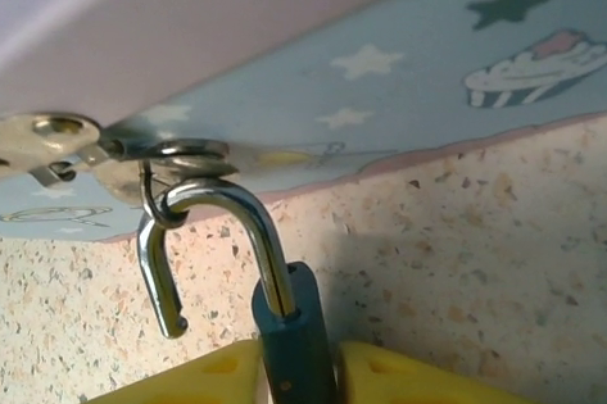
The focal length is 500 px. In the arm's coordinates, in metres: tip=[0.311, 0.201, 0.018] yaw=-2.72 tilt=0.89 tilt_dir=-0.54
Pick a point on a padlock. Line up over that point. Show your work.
Padlock: at (297, 380)
Going straight down, the gripper lands at: (303, 366)
Error right in the image ≈ 0.004 m
Error up in the image ≈ -0.001 m
Image right, in the arm's axes = (cos(yaw), sin(yaw)) = (cos(-2.72), sin(-2.72)) = (-0.912, -0.409)
Image up, in the arm's axes = (-sin(yaw), cos(yaw)) = (0.409, -0.912)
Move = error right × image right + error up × image up = 0.004 × (-0.912, -0.409) + (-0.001) × (0.409, -0.912) = (-0.004, -0.001) m
Target = tip + move = (0.311, 0.201) + (-0.004, -0.001) = (0.307, 0.200) m
Distance to move = √((-0.004)² + (-0.001)²) = 0.004 m
Lined up already (within 0.02 m)? 0.004 < 0.02, so yes
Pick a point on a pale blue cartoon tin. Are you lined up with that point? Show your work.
Pale blue cartoon tin: at (460, 33)
Going straight down, the gripper lands at: (303, 366)
Error right in the image ≈ 0.043 m
Error up in the image ≈ 0.040 m
Image right, in the arm's axes = (cos(yaw), sin(yaw)) = (cos(-2.72), sin(-2.72)) = (-0.912, -0.409)
Image up, in the arm's axes = (-sin(yaw), cos(yaw)) = (0.409, -0.912)
Move = error right × image right + error up × image up = 0.043 × (-0.912, -0.409) + 0.040 × (0.409, -0.912) = (-0.023, -0.054) m
Target = tip + move = (0.311, 0.201) + (-0.023, -0.054) = (0.288, 0.147) m
Distance to move = √((-0.023)² + (-0.054)²) = 0.059 m
Lined up (within 0.02 m)? 0.059 ≥ 0.02, so no
